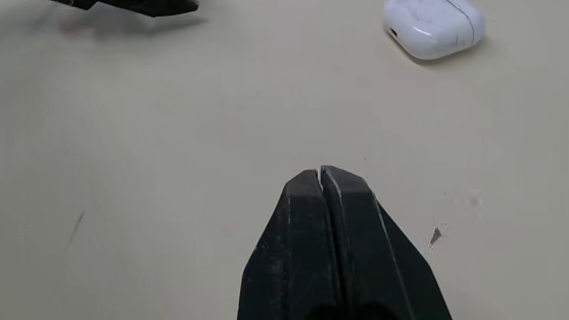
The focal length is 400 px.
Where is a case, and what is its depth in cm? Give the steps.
Position in the image: (434, 19)
Edges: (392, 37), (473, 5)
Size in the image = √((473 − 392)² + (37 − 5)²) = 87 px
Actual size ≈ 4.9 cm
Depth = focal length × actual size / size in the image = 400 × 4.9 / 87 = 22.5 cm
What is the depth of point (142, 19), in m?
0.29
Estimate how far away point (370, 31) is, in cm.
25.4
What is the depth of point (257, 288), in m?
0.06
